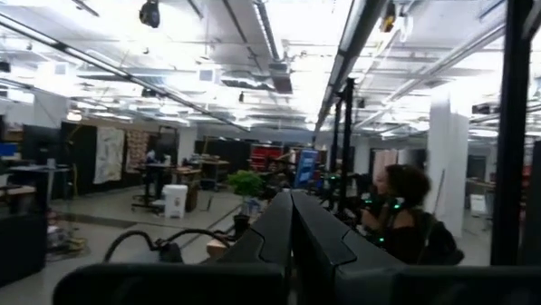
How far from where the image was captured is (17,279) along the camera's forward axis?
251.7cm

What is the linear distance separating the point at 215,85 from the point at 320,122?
2.04 meters

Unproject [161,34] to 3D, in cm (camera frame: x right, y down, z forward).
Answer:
(-152.0, -163.8, 406.5)

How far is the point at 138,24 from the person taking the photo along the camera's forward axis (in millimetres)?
3739

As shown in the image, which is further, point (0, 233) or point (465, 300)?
point (0, 233)

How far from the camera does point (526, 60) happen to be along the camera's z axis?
584 mm

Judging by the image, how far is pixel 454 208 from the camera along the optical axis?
4480 millimetres

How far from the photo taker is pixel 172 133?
544.1 cm

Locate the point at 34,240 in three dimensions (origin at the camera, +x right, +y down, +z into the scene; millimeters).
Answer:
(-2209, 820, 2678)

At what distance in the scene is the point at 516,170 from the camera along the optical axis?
583 millimetres

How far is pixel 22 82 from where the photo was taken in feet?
15.46

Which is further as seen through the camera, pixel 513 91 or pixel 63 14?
pixel 63 14

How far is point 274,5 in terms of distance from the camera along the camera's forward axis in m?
3.12

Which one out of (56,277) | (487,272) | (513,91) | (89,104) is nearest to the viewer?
(487,272)

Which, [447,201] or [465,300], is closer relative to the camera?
[465,300]

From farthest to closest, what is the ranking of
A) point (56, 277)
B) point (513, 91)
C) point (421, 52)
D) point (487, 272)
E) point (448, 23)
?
point (421, 52) → point (448, 23) → point (56, 277) → point (513, 91) → point (487, 272)

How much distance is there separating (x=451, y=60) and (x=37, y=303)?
5.08 metres

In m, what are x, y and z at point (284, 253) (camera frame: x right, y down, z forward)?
(0.003, 0.022, 0.062)

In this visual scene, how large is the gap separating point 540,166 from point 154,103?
5.58 metres

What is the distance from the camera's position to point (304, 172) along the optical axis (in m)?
3.06

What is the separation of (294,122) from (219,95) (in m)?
1.48

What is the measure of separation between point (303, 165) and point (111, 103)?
13.595 feet

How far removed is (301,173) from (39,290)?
2.53 meters
